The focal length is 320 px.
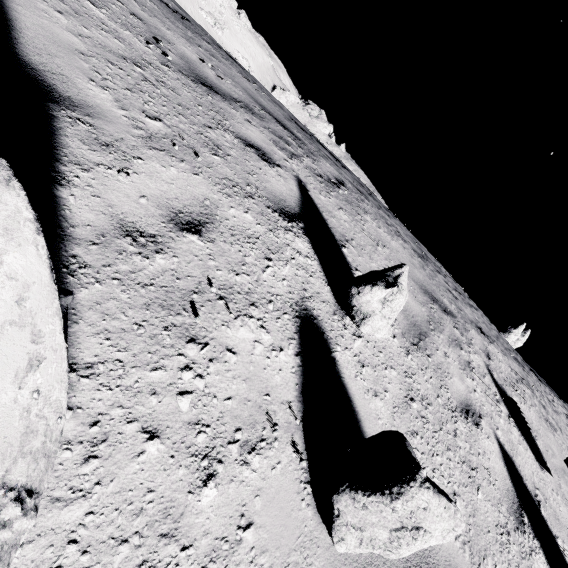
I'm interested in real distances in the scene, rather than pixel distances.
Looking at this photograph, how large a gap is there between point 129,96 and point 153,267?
1675mm

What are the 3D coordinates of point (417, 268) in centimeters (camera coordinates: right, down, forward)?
(247, -28, 593)

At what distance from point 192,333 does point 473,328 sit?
6207 millimetres

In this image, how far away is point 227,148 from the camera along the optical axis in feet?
10.8

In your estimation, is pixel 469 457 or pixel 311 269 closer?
pixel 311 269

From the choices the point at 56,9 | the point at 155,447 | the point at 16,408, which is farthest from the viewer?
the point at 56,9

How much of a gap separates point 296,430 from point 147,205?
170cm

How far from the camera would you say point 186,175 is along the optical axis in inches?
97.1

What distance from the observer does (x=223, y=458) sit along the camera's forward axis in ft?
5.23

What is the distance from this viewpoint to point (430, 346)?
13.5 feet

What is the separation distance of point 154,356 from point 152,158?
1.47 meters

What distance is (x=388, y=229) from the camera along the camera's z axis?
252 inches

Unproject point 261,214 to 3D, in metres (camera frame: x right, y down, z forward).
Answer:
(-0.20, -0.63, 2.93)

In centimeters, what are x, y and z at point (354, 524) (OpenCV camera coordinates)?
(38, 130, 170)

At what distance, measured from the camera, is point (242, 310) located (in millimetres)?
2152

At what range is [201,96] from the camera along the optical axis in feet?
12.1

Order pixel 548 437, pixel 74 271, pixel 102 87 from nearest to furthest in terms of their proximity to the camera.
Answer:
pixel 74 271 → pixel 102 87 → pixel 548 437

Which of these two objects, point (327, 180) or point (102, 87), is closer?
point (102, 87)

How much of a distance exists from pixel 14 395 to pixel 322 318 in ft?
6.92

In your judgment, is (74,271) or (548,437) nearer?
(74,271)

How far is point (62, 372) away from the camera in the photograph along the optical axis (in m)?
1.16

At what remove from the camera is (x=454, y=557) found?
2364 millimetres

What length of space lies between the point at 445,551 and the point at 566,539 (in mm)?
3263
